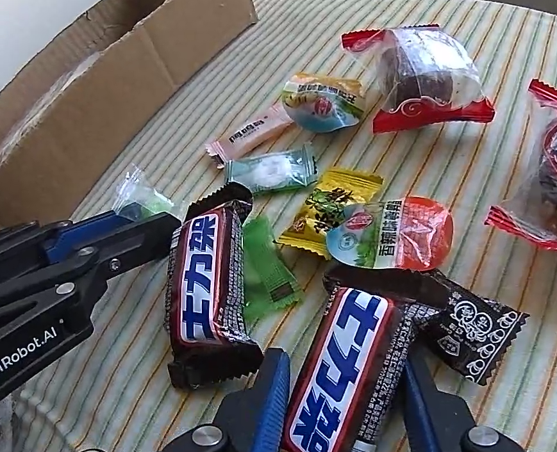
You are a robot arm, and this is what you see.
How far back from the lens is the surface at (34,381)?
163 mm.
Is the open cardboard box located at (184,31) out past 390 mm from the camera? (Y/N)
N.
Tell me how far into the scene the wrapper located at (139,194) sits, measured from the camera.
174 mm.
what is distance of the surface at (313,199) to the camera
158 mm.
is the surface at (333,154) nearer to camera compared to the surface at (432,338)
(Y/N)
N.
Estimate the distance between the camera and the surface at (11,317).
108 mm.
